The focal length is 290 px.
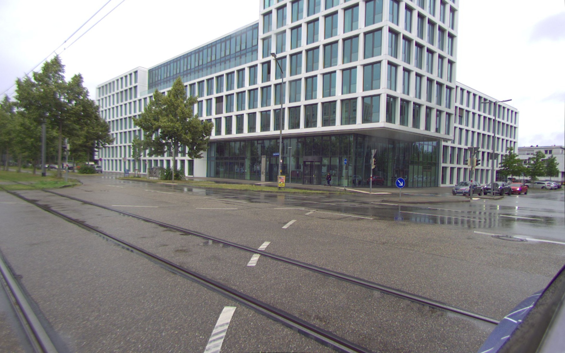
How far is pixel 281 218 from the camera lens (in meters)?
9.07

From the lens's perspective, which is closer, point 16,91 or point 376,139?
point 16,91

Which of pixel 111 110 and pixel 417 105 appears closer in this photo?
pixel 417 105

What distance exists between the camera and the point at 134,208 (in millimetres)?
10007

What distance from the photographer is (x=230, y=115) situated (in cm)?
4709

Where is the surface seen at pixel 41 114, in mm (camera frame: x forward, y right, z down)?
(24699, -20071, -4766)

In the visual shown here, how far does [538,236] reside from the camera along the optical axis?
8001 millimetres

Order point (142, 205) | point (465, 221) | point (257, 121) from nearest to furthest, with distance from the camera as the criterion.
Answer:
point (465, 221), point (142, 205), point (257, 121)

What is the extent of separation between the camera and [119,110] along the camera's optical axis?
75853mm

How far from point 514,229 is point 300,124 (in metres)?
29.9

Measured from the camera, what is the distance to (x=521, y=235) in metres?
7.92

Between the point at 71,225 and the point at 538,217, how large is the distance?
1708cm

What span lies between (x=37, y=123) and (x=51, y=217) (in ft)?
80.1

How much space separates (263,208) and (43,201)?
826cm

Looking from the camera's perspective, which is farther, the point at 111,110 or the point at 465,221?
the point at 111,110

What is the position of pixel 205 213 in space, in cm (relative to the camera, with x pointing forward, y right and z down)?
(969, -243, 127)

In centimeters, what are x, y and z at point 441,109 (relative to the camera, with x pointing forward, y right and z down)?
(3824, 2135, -800)

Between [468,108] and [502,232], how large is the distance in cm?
5436

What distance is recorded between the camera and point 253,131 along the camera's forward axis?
43058 mm

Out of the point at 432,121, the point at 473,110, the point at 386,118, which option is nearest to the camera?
the point at 386,118

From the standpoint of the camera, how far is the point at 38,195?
12.7 meters

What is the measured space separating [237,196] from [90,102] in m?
19.2

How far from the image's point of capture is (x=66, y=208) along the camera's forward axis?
956 cm
